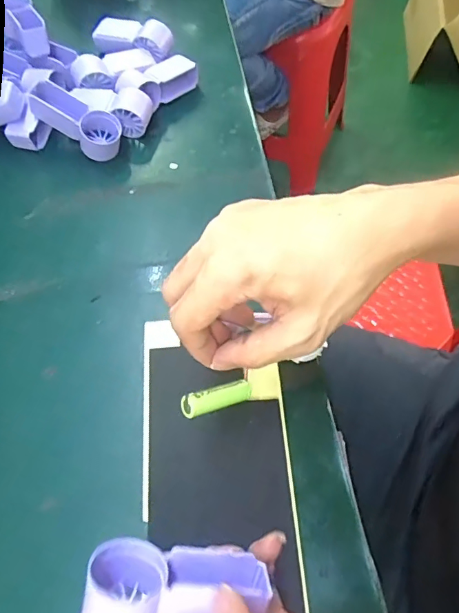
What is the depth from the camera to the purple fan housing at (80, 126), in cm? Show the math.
Opposite edges: (34, 87), (118, 152)
Physical span across the line of sight ≈ 10.8 cm
Span in pixels = √((118 − 34)² + (152 − 87)²) = 106 px
Focal length ≈ 470 px
Distance from the camera = focal length × physical span / span in pixels = 470 × 10.8 / 106 = 47.9 cm
